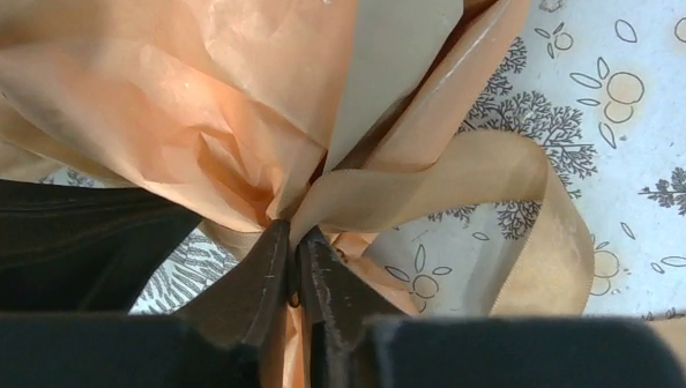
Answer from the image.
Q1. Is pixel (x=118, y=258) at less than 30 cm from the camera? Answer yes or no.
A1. Yes

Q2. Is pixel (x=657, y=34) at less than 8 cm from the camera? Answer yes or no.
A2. No

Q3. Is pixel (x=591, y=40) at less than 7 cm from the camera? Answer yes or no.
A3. No

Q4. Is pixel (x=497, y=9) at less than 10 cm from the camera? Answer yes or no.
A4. No

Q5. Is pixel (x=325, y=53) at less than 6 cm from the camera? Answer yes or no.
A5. No

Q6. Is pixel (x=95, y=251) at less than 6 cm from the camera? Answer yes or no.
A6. No

